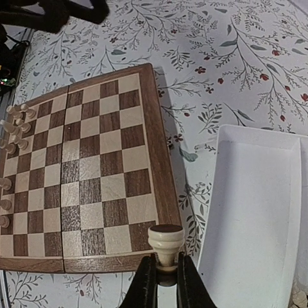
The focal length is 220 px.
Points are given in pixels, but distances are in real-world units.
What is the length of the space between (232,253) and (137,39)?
16.01 inches

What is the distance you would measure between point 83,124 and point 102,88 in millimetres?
66

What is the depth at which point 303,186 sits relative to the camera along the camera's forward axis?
8.89 inches

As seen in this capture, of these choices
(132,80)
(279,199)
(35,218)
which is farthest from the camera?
(132,80)

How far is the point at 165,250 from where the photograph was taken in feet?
0.270

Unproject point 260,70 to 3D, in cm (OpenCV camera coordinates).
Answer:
(17.3, -13.6, 31.0)

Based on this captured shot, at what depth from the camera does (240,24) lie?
36.8 centimetres

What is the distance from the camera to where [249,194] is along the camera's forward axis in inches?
9.38

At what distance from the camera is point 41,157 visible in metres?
0.291

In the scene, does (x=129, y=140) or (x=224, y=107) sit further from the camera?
(x=224, y=107)

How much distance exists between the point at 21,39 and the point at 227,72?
2.057 ft

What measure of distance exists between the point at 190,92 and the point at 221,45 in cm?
12.8

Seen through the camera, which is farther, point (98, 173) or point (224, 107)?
point (224, 107)

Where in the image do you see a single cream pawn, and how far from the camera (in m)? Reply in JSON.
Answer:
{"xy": [166, 239], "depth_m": 0.082}

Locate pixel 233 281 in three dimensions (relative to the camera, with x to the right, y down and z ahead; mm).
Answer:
(86, 141, 202)

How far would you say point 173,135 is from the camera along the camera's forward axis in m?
0.291

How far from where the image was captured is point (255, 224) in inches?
8.76

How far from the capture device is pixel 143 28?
41.2cm
